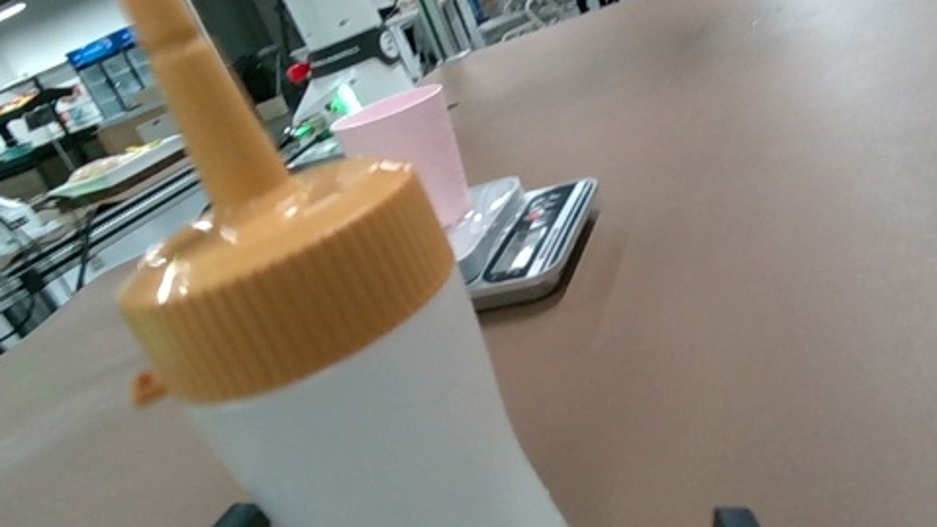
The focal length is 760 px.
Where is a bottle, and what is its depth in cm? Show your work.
Pixel: (408, 500)
Edges: (213, 450), (473, 316)
Size in pixels = sqrt((473 - 213)^2 + (450 - 316)^2) = 292 px
True size: about 4.5 cm
Depth = focal length * true size / size in pixels = 760 * 4.5 / 292 = 11.7 cm
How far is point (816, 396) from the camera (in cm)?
28.3
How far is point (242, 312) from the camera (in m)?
0.102
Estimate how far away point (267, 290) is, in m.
0.102
